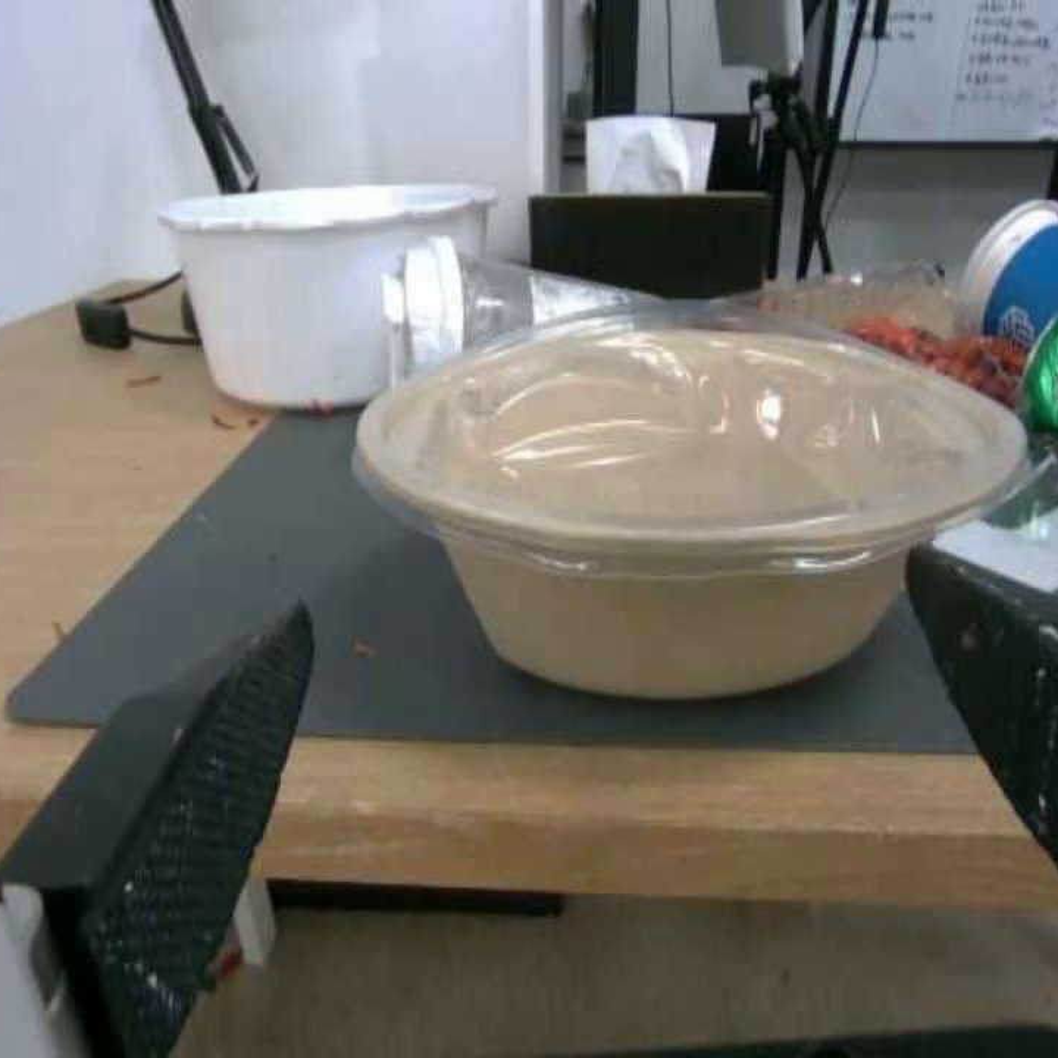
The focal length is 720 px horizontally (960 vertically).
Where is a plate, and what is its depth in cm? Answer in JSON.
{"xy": [692, 485], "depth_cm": 26.2}
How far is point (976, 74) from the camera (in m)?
2.266
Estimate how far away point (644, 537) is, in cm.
17.3
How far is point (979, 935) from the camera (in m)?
1.092
